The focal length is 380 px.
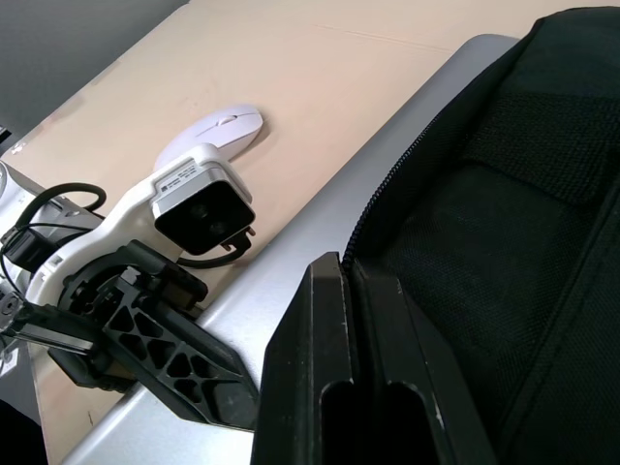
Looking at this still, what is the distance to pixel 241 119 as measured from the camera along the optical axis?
31.8 cm

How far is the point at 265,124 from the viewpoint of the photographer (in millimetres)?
315

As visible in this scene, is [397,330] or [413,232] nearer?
[397,330]

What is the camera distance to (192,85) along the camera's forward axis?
0.42m

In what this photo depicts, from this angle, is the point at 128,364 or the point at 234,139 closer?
the point at 128,364

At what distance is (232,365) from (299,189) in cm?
14.3

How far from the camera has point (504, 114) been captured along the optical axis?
0.12m

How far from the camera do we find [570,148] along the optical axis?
0.358 ft

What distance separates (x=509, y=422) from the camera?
0.253 ft

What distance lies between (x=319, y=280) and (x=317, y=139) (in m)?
0.21

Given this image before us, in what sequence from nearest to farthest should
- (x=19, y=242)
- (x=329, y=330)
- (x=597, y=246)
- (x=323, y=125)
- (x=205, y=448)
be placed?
(x=329, y=330) < (x=597, y=246) < (x=205, y=448) < (x=19, y=242) < (x=323, y=125)

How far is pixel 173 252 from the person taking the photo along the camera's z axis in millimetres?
194

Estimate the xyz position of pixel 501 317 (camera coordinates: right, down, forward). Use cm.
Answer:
(4.7, 2.2, 9.3)

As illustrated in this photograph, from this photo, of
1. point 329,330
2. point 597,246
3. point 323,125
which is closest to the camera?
point 329,330

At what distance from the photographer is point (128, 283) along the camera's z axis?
15.7 cm

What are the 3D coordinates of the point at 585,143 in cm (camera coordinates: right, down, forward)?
(7.9, -2.4, 10.8)

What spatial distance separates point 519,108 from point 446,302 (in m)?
0.07

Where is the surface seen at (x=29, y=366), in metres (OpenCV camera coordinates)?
(-0.187, 0.093, 0.252)

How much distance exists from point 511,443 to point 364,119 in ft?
0.74

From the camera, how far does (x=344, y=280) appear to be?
7.8 cm

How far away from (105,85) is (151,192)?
47.8 cm

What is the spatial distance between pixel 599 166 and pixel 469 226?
3.8cm

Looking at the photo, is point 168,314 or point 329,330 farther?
point 168,314
